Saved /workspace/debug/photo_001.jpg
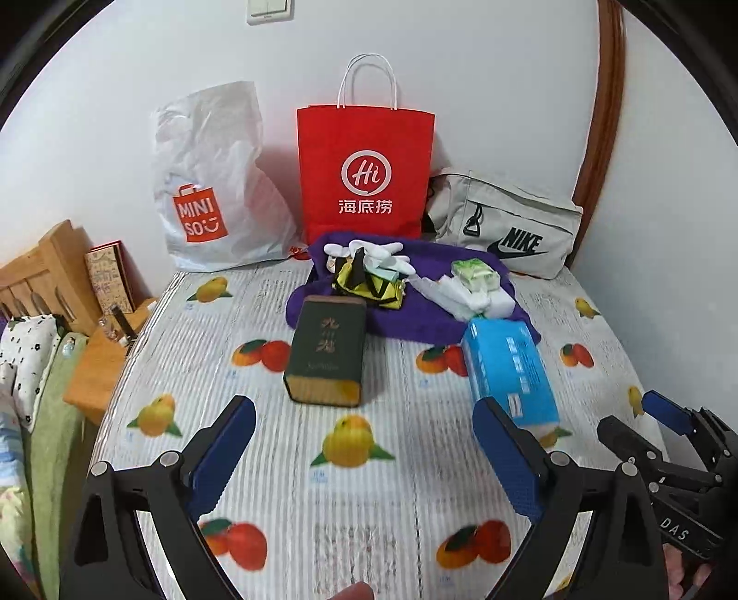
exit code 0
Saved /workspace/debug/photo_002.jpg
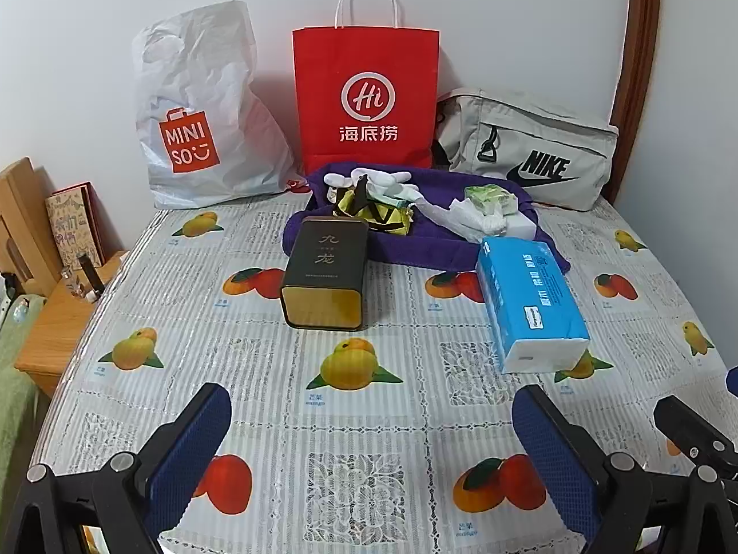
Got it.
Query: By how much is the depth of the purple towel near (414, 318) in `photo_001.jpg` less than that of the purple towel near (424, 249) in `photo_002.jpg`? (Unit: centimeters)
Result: 6
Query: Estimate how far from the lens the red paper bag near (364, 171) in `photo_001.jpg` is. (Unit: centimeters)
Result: 43
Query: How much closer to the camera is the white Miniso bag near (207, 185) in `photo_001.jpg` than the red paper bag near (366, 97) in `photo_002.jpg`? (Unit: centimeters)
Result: 16
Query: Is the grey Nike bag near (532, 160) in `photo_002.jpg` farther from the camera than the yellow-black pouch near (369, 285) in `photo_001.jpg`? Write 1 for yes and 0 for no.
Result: 1
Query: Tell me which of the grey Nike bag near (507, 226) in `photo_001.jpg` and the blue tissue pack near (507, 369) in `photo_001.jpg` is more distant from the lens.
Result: grey Nike bag
